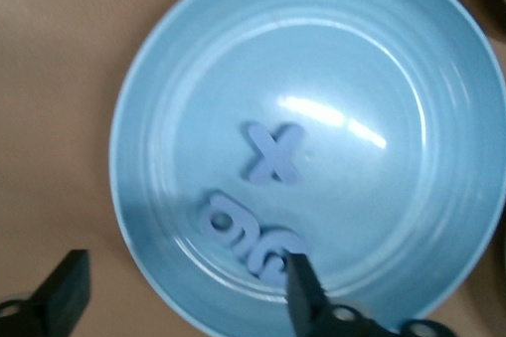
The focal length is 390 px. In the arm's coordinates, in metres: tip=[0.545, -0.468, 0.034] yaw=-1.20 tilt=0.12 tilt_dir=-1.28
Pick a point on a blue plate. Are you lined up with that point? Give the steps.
Blue plate: at (448, 85)
Going straight down, the gripper lands at: (185, 250)
Error right in the image: about 0.138 m
Error up in the image: about 0.078 m
Image right, in the arm's axes = (cos(yaw), sin(yaw)) = (cos(-1.20), sin(-1.20)) = (0.362, -0.932)
Image up, in the arm's axes = (-sin(yaw), cos(yaw)) = (0.932, 0.362)
Move = error right * image right + error up * image up = 0.138 * (0.362, -0.932) + 0.078 * (0.932, 0.362) = (0.123, -0.100) m
Target = tip + move = (0.545, -0.468) + (0.123, -0.100) = (0.668, -0.568) m
Length of the move = sqrt(0.123^2 + (-0.100)^2) = 0.159 m
Lined up (within 0.02 m)? 0.159 >= 0.02, so no
